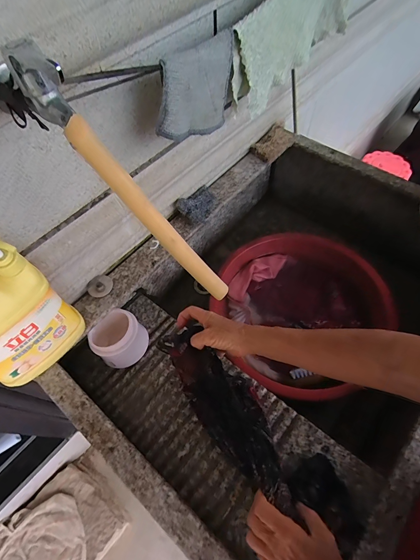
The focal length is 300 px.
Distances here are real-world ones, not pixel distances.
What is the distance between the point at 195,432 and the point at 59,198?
0.422 m

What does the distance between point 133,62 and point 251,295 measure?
0.486 meters

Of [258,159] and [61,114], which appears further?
[258,159]

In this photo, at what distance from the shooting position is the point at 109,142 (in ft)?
1.428

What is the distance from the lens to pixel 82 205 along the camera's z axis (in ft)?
1.487

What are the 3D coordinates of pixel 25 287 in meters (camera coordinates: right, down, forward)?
(-0.227, 0.010, 0.362)

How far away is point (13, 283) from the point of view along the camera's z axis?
0.352 m

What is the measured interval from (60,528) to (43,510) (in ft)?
0.252

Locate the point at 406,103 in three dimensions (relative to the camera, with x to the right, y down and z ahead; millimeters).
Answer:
(1204, -1078, 1870)

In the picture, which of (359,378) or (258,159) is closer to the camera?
(359,378)

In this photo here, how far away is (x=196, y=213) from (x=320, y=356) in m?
0.376

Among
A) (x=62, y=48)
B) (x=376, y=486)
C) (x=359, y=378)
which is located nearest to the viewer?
(x=62, y=48)

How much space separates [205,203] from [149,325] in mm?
284

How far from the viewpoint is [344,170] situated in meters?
0.697

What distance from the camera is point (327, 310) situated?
2.155ft

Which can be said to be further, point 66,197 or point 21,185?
point 66,197

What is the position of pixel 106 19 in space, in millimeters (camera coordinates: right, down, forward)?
(-110, -278, 327)

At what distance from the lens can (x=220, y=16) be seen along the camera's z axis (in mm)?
459

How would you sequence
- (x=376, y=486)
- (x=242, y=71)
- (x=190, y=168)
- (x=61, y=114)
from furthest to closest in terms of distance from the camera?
(x=190, y=168) > (x=242, y=71) > (x=376, y=486) > (x=61, y=114)

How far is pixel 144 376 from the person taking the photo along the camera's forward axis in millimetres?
559

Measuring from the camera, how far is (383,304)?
24.90 inches

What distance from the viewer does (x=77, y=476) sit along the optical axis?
94.0 cm

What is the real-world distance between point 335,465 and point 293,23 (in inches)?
27.23
